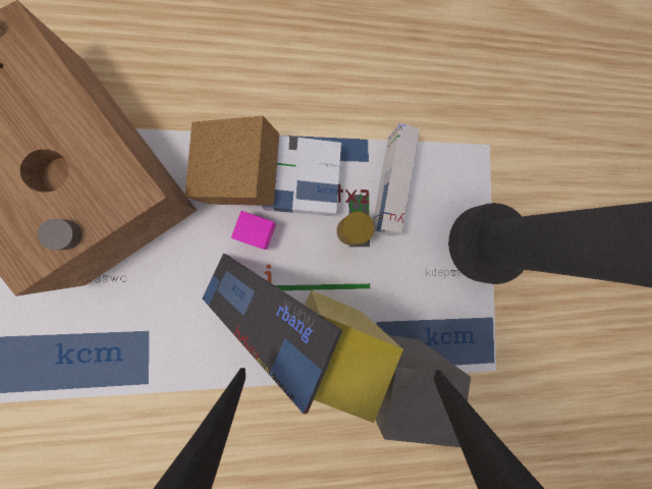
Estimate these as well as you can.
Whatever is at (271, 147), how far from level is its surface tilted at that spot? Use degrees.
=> 68
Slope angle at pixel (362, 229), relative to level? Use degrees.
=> 0
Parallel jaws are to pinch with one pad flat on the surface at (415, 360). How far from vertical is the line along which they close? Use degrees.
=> 90
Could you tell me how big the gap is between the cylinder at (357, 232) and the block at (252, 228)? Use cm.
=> 6.5
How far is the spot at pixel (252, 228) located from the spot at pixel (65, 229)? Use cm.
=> 13.1
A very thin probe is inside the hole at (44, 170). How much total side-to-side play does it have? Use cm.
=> 3.3
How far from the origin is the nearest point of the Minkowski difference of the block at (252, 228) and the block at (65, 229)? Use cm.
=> 4.8
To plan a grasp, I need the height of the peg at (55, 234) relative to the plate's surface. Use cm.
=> 0.8
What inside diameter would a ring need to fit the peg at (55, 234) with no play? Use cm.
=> 2.3
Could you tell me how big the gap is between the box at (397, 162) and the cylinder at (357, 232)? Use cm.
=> 0.7
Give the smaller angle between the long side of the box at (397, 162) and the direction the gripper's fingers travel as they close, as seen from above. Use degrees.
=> 80
